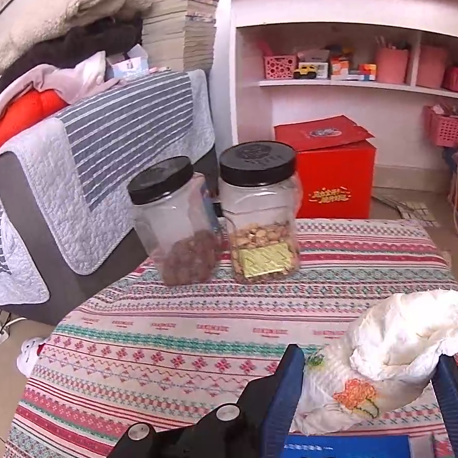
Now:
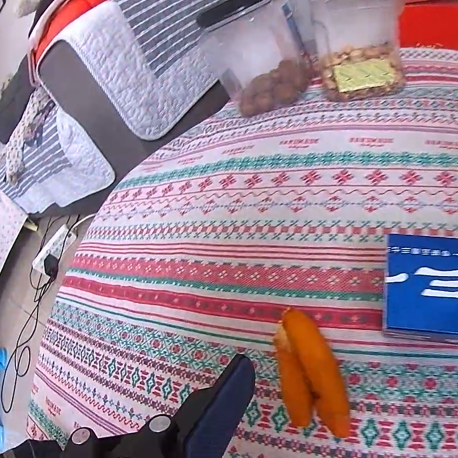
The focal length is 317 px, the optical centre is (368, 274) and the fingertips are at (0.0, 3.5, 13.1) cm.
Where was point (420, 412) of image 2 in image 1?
out of view
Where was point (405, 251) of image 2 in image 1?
[291, 447]
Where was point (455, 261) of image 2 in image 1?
[325, 452]
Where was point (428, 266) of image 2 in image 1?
[306, 457]
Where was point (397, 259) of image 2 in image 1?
[286, 453]
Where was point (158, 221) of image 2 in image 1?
[101, 381]
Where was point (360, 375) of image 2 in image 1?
out of view
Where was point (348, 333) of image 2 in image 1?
out of view
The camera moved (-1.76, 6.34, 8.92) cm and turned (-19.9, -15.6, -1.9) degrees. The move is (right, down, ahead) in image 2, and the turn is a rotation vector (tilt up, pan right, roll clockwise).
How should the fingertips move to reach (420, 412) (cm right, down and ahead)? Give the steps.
Match in image 1: out of view, so can't triangulate
Depth ≈ 16.3 cm
Right of the camera ≈ 2.9 cm
Down from the camera ≈ 7.7 cm
From the fingertips = (right, down, depth) - fingertips = (2.9, 7.7, 16.3) - (0.0, 3.5, 13.1) = (2.9, 4.2, 3.2) cm
Between the fingers? no
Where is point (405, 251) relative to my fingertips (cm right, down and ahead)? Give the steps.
Match in image 1: (291, 447)
Lens distortion: too large to triangulate
Depth ≈ 16.8 cm
Right of the camera = (x - centre x) * depth / focal length = (405 - 368) * 16.8 / 317 = 2.0 cm
Down from the camera = (y - centre y) * depth / focal length = (251 - 274) * 16.8 / 317 = -1.2 cm
From the fingertips = (right, down, depth) - fingertips = (2.0, -1.2, 16.8) - (0.0, 3.5, 13.1) = (2.0, -4.7, 3.7) cm
Between the fingers? no
